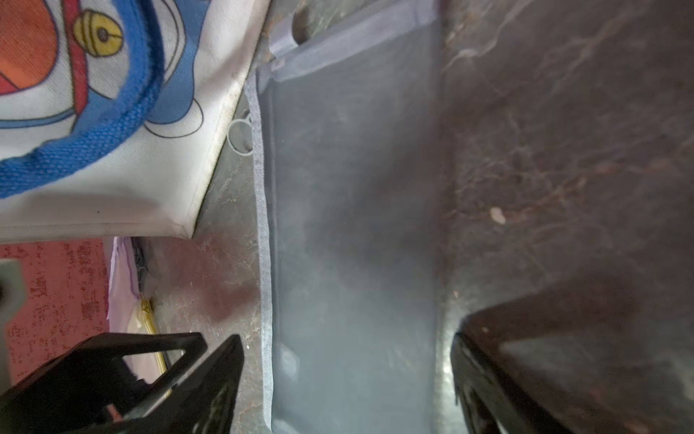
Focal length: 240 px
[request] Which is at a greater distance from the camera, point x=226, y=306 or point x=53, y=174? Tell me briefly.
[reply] Looks like point x=226, y=306.
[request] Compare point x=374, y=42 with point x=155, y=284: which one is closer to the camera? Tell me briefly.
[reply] Point x=374, y=42 is closer to the camera.
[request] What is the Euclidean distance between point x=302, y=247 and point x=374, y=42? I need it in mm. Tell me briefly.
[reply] approx 108 millimeters
